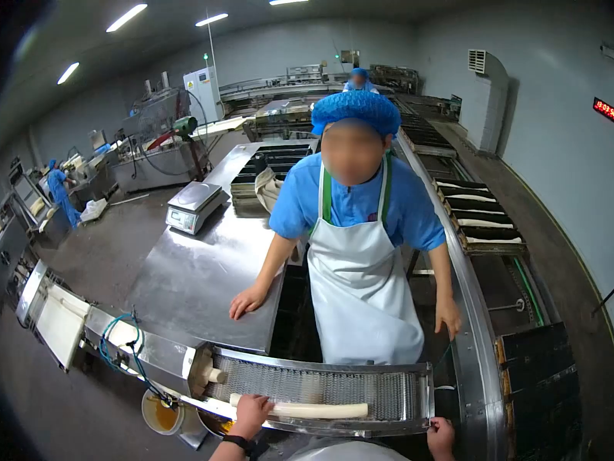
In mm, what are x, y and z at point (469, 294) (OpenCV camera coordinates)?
(580, 229, 678)

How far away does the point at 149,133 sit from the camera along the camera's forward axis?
128.51 inches

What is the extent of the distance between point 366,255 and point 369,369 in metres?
0.37

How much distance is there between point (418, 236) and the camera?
2.393 ft

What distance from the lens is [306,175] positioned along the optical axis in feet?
2.33

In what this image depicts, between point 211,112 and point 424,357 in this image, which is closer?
point 424,357

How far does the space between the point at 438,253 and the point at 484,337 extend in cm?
34.4

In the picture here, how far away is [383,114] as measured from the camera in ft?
1.46

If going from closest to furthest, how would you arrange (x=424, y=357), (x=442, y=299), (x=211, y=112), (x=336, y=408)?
1. (x=336, y=408)
2. (x=442, y=299)
3. (x=424, y=357)
4. (x=211, y=112)

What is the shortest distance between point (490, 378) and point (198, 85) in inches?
247.13

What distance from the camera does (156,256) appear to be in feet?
3.63

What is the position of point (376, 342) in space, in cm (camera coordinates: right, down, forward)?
(26.1, 42.9, 80.3)

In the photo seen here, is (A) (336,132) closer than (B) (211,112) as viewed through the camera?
Yes

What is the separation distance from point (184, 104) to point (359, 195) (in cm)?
496.0

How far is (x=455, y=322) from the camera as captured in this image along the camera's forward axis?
621mm

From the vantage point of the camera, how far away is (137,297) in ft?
2.90

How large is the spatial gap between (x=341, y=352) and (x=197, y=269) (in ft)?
2.32

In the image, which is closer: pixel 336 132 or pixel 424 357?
pixel 336 132

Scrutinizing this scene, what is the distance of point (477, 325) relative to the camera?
0.58 m

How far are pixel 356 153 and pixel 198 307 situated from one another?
79.4cm

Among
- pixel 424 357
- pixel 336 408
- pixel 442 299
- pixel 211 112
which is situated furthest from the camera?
pixel 211 112

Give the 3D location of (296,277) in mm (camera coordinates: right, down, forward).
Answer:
(-58, 245, 1225)

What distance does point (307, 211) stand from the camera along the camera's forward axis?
74.3cm
